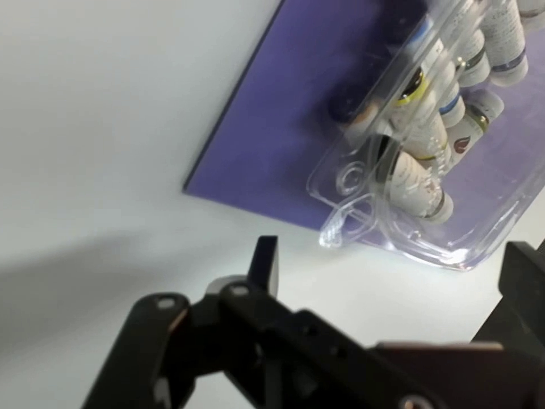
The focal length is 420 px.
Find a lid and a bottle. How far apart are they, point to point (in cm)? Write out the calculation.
Lid: at (509, 77), depth ≈ 25.3 cm
Bottle: at (484, 107), depth ≈ 25.8 cm
Gap in the image plane ≈ 2.1 cm
Depth gap = 25.8 − 25.3 = 0.5 cm
Straight-line distance = √(gap in the image plane² + depth gap²) = √(2.1² + 0.5²) = 2.2 cm
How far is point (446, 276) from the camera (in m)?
0.414
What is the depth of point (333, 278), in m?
0.306
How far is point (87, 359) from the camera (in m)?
0.220
